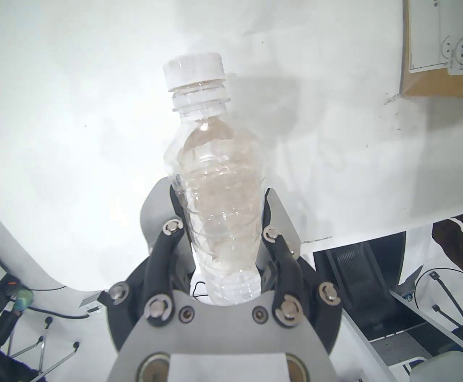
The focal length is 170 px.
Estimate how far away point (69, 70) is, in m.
0.122
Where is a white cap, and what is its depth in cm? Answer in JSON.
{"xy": [187, 69], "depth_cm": 7.8}
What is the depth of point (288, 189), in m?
0.167
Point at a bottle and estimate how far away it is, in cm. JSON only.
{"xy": [214, 162], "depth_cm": 8.9}
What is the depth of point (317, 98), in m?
0.131
